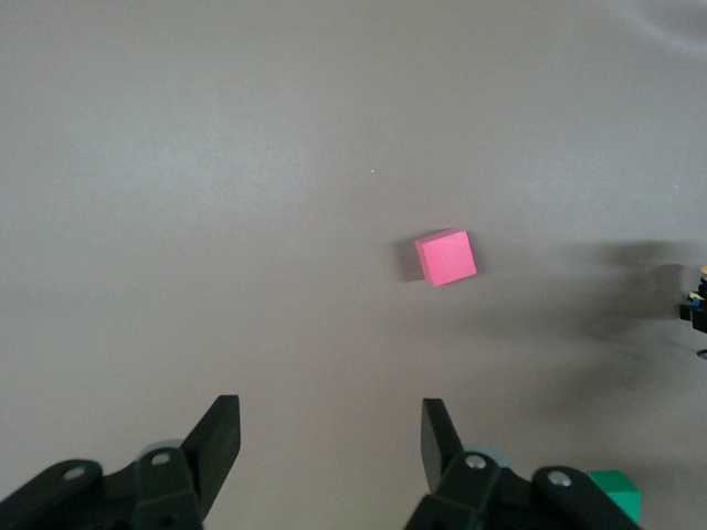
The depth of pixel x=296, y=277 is 61.7 cm.
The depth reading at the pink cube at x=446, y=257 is 55.6 cm.
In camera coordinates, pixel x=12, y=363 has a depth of 62.7 cm.
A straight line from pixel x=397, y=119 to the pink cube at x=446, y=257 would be 20.3 cm long.
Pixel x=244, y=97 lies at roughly 57.9 cm from the camera.
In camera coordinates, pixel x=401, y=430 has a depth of 65.3 cm.
